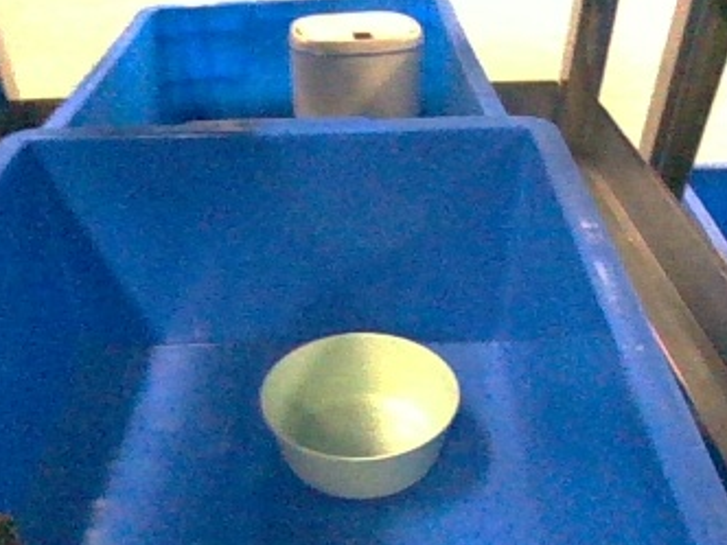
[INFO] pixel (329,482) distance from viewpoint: 51.0 centimetres
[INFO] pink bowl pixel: Pink bowl not visible
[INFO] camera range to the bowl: 58.5 centimetres
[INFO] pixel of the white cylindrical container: (355,58)
